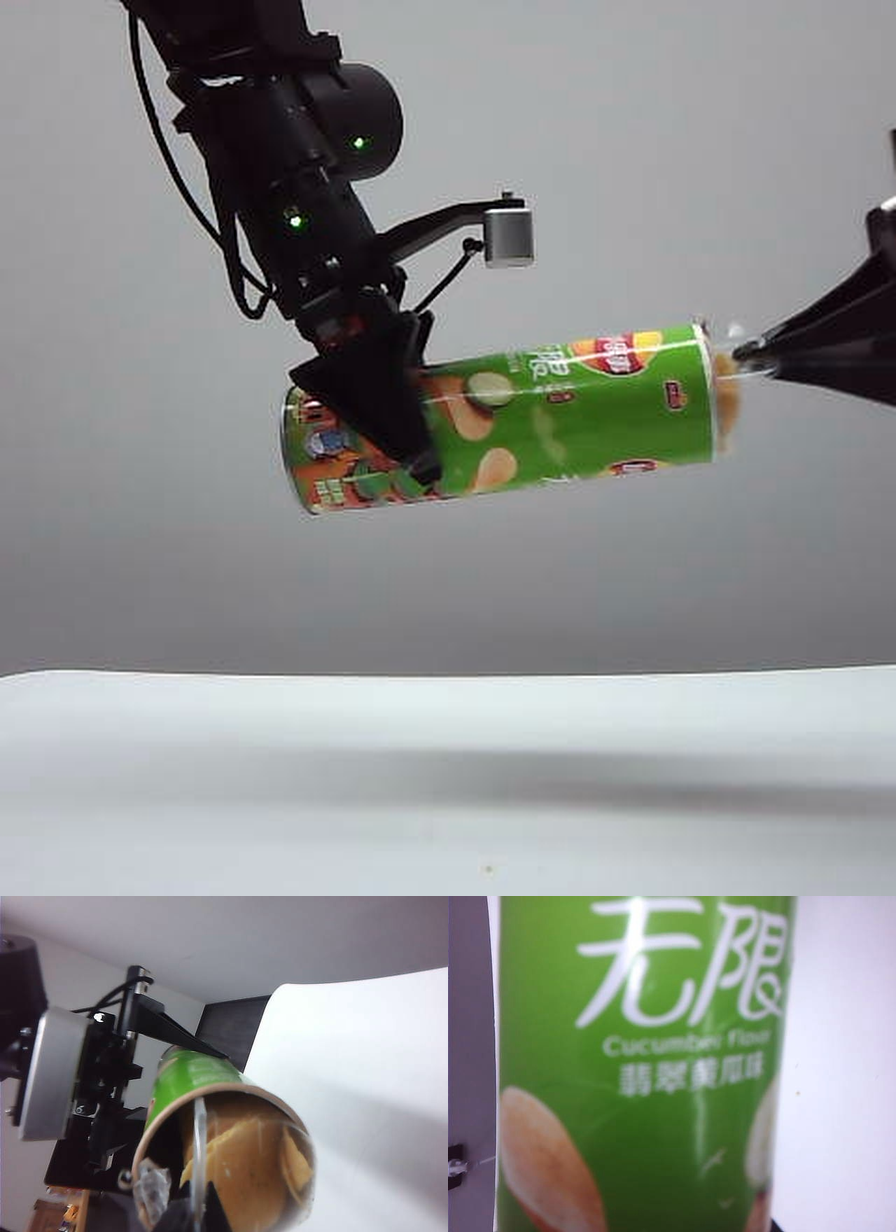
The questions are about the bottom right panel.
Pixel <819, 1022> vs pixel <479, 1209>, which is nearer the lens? pixel <819, 1022>
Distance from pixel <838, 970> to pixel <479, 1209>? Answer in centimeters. 86.4cm
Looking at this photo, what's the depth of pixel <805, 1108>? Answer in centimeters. 26.1cm
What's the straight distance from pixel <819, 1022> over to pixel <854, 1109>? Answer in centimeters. 7.6cm
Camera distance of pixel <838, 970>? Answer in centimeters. 26.5cm
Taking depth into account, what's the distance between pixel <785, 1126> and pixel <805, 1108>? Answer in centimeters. 2.1cm
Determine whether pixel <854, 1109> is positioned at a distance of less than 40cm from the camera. yes
